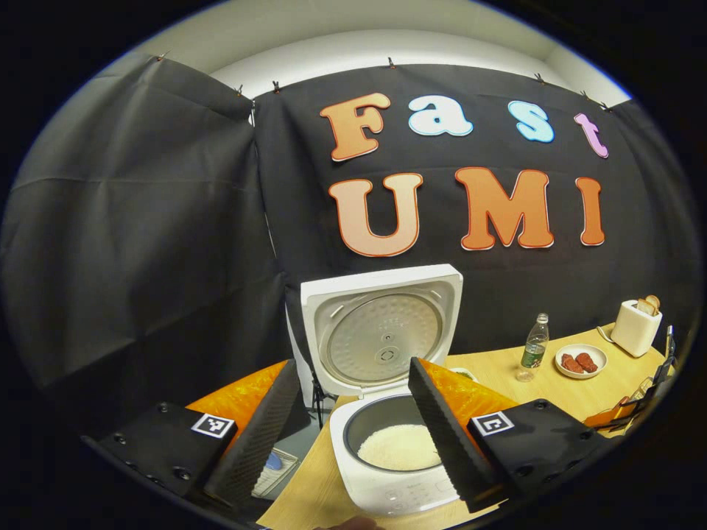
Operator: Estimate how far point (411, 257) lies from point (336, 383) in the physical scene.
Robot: 0.564 meters
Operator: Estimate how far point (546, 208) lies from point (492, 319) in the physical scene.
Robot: 0.500 meters
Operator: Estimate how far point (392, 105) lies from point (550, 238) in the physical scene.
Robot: 0.811 meters
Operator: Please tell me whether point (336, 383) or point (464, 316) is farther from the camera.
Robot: point (464, 316)
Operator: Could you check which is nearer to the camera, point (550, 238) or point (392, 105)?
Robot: point (550, 238)
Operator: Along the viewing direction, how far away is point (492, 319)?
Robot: 0.730 meters
